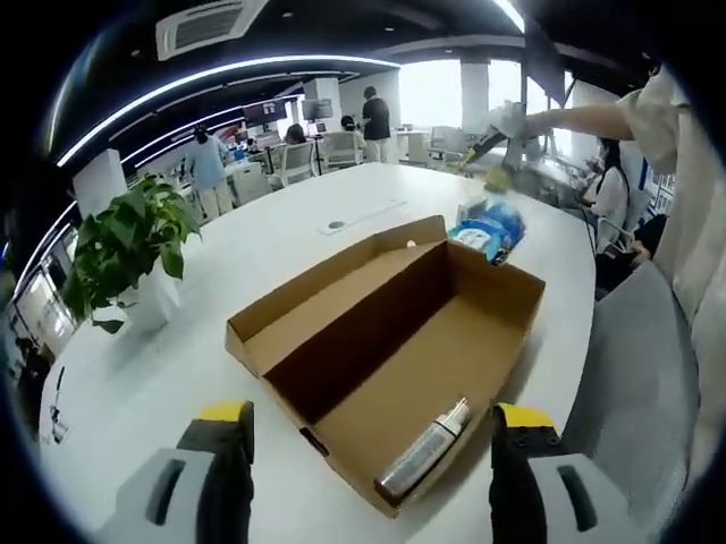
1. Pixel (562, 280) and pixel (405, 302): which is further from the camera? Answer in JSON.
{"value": "pixel (562, 280)"}
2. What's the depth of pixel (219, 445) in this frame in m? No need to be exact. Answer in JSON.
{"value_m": 0.06}
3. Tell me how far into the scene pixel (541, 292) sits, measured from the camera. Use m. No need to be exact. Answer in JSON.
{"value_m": 0.24}
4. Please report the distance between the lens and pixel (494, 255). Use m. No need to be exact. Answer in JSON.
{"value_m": 0.37}
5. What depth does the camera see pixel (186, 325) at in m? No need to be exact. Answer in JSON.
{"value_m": 0.36}
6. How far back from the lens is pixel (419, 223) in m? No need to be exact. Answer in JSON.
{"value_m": 0.36}
